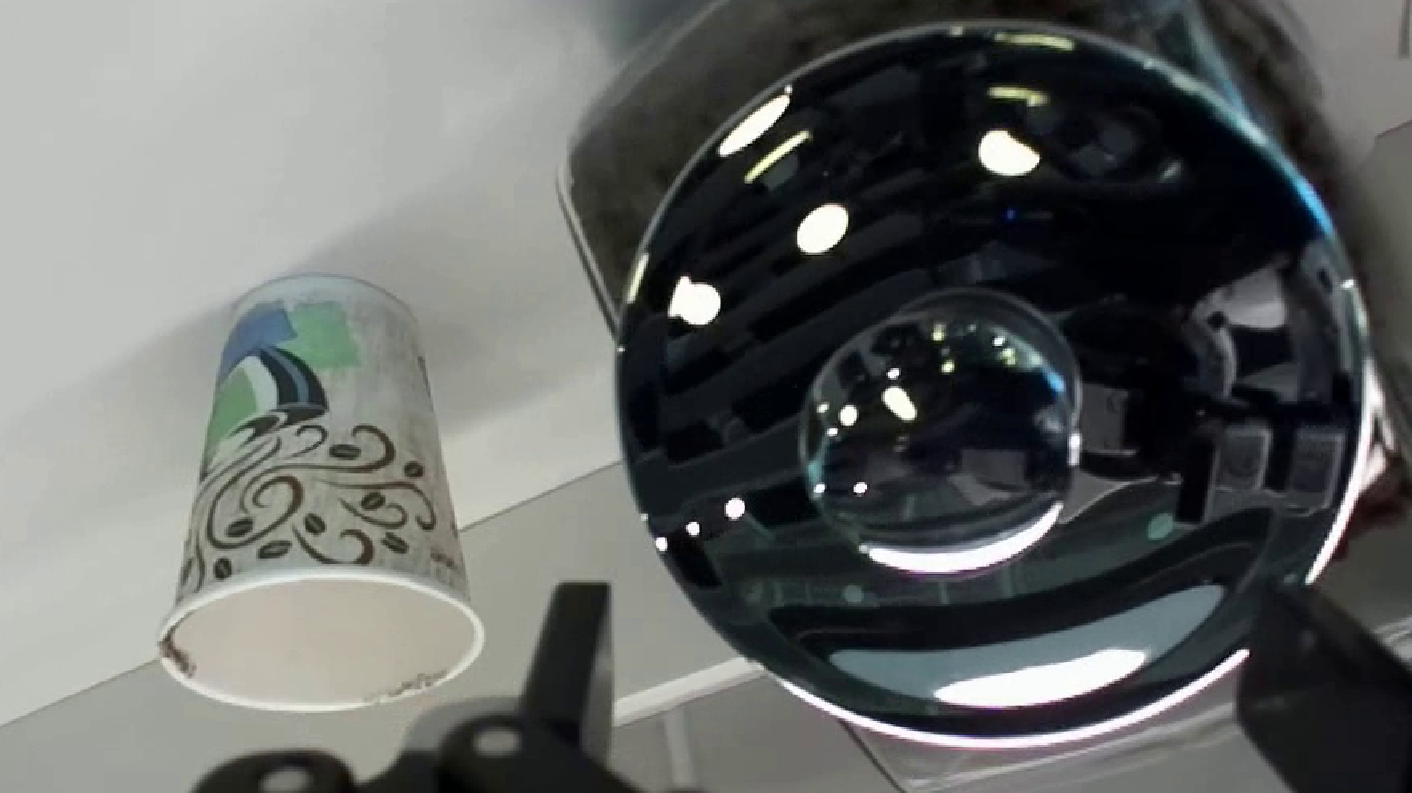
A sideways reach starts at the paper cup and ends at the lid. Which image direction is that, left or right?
right
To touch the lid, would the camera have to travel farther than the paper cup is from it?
no
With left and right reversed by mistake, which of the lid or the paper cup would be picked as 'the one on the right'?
the paper cup
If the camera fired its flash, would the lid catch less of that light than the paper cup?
no
